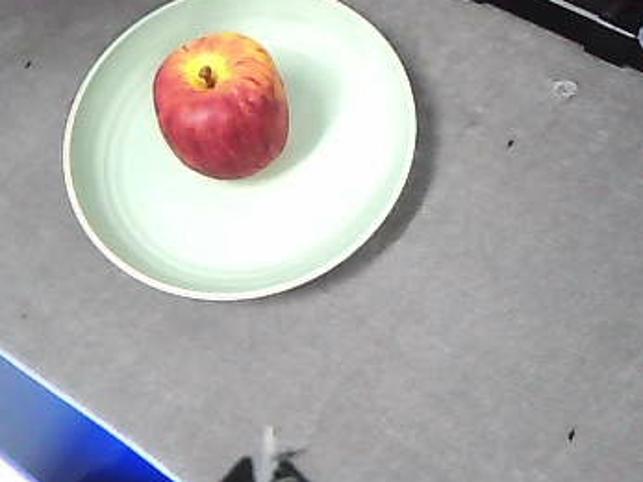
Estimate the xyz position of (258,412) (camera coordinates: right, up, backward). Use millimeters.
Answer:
(-33, -90, -431)

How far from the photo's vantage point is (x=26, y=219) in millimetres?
487

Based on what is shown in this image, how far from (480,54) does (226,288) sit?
0.672ft

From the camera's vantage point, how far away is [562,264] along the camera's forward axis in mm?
451

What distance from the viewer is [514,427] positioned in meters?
0.418

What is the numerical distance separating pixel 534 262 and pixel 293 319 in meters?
0.131

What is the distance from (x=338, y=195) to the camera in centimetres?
46.9

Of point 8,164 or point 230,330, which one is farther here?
point 8,164

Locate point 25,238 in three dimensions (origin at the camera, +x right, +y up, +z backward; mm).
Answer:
(-173, 2, -482)

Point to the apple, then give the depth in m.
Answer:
(221, 104), 0.426 m

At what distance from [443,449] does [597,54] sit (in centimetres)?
24.3

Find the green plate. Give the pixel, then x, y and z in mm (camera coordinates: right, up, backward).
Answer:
(319, 190), at (-1, 28, -473)

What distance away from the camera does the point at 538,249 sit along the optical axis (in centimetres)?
45.6

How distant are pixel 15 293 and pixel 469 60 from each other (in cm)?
29.6

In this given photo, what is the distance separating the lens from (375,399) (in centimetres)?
43.0

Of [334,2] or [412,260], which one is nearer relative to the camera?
[412,260]

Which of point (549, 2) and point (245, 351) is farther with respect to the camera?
point (549, 2)

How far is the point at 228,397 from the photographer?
0.435m

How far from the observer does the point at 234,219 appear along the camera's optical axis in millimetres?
469
